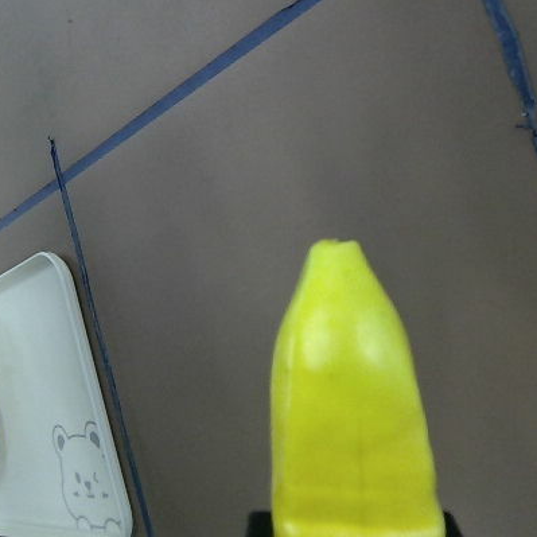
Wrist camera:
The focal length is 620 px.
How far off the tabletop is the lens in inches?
10.6 inches
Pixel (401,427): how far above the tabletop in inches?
6.5 inches
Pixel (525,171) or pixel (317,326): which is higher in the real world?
Pixel (317,326)
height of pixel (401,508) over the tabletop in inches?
6.7 inches
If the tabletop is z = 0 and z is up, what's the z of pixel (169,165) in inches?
0.0 inches
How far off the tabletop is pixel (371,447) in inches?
6.7 inches
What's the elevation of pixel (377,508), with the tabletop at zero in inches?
6.8 inches
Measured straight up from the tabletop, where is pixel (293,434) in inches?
7.0 inches
